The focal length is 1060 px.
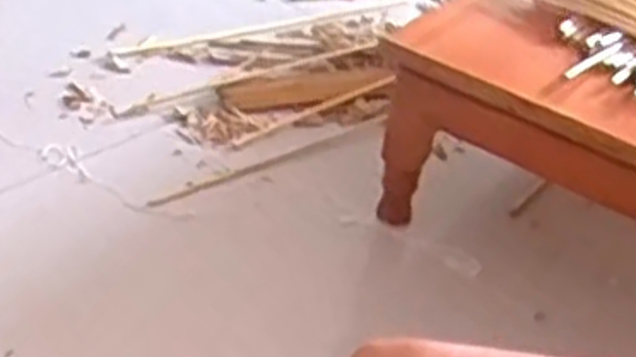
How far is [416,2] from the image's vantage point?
1713 mm

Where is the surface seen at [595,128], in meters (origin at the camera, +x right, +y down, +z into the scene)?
(0.262, -0.048, 1.023)

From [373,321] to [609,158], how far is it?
11.47 inches

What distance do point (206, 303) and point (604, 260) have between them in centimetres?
45.2

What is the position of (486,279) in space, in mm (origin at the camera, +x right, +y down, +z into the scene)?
(181, 108, 1169)

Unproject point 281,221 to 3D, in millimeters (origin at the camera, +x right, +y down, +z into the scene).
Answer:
(-42, 49, 1221)

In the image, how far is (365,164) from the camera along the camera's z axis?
132.4 cm

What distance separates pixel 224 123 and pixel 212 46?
7.56 inches

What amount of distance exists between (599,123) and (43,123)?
687mm

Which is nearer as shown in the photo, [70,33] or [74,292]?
[74,292]

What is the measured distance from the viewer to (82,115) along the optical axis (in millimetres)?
1366

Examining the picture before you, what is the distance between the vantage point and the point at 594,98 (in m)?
1.056

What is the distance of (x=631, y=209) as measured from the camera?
1.051 metres

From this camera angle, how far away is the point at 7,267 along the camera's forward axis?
1.115m

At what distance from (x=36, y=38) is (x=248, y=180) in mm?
475

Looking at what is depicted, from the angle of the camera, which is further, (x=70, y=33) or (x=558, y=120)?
(x=70, y=33)

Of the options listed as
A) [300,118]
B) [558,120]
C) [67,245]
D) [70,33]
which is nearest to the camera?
[558,120]

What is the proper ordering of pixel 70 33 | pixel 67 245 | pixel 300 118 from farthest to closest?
pixel 70 33 → pixel 300 118 → pixel 67 245

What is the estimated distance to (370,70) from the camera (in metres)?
1.500

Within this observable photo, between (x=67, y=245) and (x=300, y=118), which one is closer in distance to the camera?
(x=67, y=245)

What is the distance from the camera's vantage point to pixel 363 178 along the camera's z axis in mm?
1292

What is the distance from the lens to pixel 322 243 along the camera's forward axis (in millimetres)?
1206

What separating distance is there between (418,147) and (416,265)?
129mm
